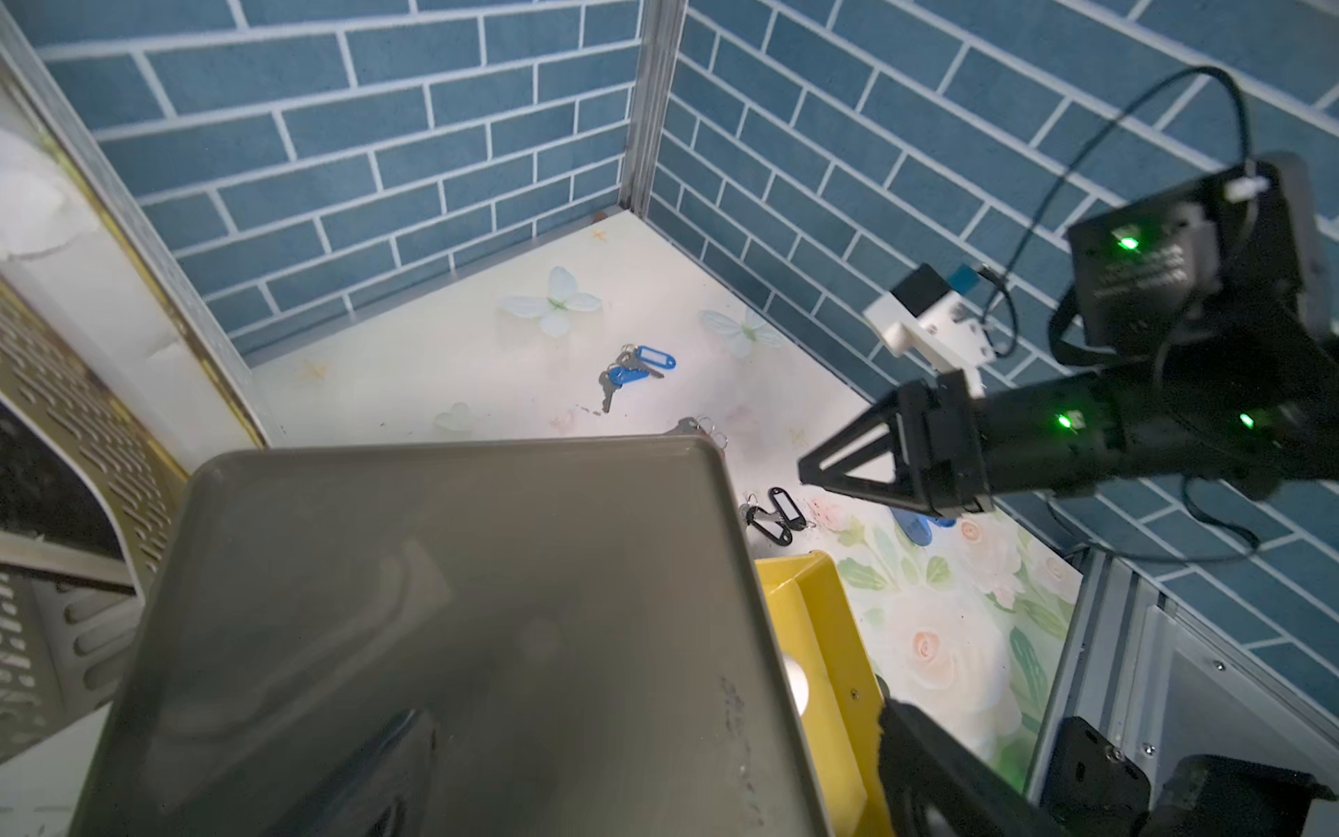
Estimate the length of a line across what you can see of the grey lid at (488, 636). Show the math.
Real size: about 19.8 cm
Edge pixels: (139, 638), (772, 635)
Size in the image = sqrt((772 - 139)^2 + (638 - 635)^2) = 633 px
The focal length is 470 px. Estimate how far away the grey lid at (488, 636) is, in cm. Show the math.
Depth = focal length * real size / size in the image = 470 * 19.8 / 633 = 14.7 cm
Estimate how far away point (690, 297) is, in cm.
60.0
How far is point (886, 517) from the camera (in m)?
0.487
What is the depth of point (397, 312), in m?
0.485
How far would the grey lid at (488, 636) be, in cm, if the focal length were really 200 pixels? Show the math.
Depth = focal length * real size / size in the image = 200 * 19.8 / 633 = 6.3 cm
